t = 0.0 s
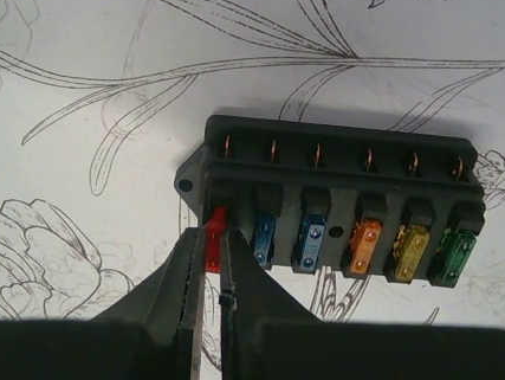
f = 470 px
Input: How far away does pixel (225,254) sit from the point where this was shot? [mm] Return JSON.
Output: {"value_mm": 119}
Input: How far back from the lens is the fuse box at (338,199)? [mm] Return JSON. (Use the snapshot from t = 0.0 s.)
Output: {"value_mm": 153}
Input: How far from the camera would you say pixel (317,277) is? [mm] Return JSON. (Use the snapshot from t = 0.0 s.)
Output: {"value_mm": 207}
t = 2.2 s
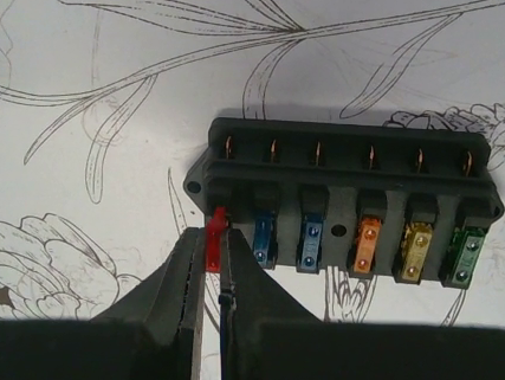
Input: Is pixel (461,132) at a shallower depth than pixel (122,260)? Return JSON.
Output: {"value": true}
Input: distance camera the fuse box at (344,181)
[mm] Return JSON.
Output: {"value_mm": 152}
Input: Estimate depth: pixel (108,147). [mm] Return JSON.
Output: {"value_mm": 181}
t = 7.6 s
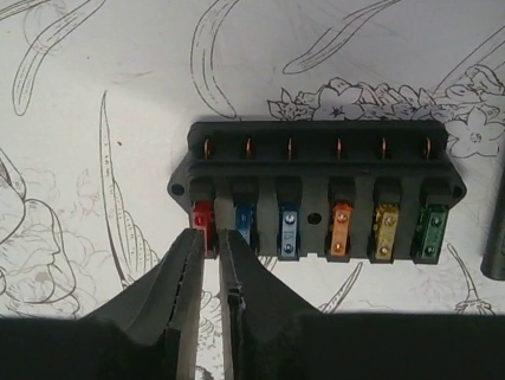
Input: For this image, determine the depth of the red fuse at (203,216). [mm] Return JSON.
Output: {"value_mm": 164}
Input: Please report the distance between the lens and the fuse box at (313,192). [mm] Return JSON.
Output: {"value_mm": 163}
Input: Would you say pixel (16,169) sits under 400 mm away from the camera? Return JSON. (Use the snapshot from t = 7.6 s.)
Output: {"value": true}
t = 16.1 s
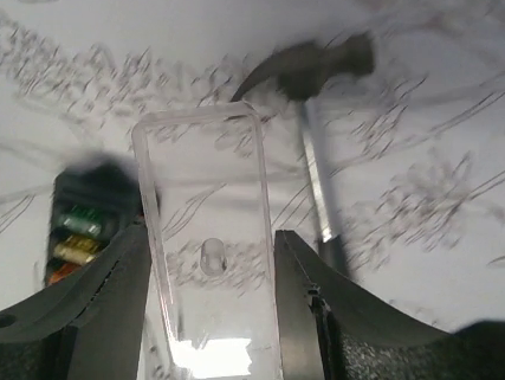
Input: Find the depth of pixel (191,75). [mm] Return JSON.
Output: {"value_mm": 209}
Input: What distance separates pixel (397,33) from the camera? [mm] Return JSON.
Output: {"value_mm": 199}
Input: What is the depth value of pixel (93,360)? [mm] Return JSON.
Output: {"value_mm": 79}
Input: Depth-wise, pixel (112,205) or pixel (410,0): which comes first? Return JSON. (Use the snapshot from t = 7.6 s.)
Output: {"value": "pixel (410,0)"}
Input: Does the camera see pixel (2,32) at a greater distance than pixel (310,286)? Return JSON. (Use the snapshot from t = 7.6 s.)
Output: {"value": false}
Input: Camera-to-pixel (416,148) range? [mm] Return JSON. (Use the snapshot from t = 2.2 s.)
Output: {"value_mm": 157}
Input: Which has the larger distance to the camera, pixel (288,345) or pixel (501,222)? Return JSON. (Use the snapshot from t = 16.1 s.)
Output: {"value": "pixel (501,222)"}
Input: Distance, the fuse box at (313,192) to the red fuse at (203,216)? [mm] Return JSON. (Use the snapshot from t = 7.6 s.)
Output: {"value_mm": 40}
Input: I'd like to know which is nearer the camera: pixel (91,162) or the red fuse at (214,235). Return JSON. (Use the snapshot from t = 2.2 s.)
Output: {"value": "red fuse at (214,235)"}
